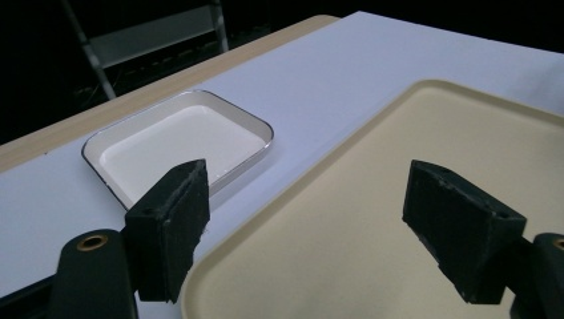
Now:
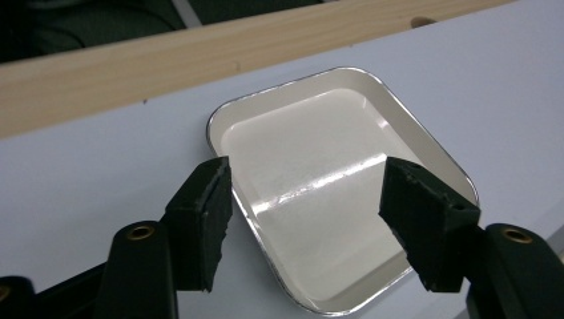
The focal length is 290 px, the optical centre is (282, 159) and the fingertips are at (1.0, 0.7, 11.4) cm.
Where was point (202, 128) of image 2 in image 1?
[80, 154]
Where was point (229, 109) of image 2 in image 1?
[102, 136]
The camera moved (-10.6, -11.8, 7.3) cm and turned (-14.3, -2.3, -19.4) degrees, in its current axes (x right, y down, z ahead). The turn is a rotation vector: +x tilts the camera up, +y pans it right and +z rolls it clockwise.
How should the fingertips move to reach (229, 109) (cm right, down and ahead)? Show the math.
Match in image 1: (102, 136)
Lens distortion: small
Without the rotation = (102, 136) rotated by (14.3, 2.3, 19.4) degrees = (135, 1)
Parallax in y = 1 - 109 = -108 px
Pixels from centre = 1 - 159 = -158 px
Depth = (focal length * move down - pixels from centre * move ahead) / parallax = (290 * (-11.8) - (-158) * 7.3) / (-108) = (-3422 - (-1153.4)) / (-108) = -2268.6 / (-108) = 21.0 cm
Right of the camera = (x - centre x) * depth / focal length = (229 - 282) * 21.0 / 290 = -3.8 cm
Down from the camera = (y - centre y) * depth / focal length = (109 - 159) * 21.0 / 290 = -3.6 cm
From the fingertips = (right, down, depth) - fingertips = (-3.8, -3.6, 21.0) - (1.0, 0.7, 11.4) = (-4.8, -4.3, 9.6) cm
Would closing now pinch that exact spot? no
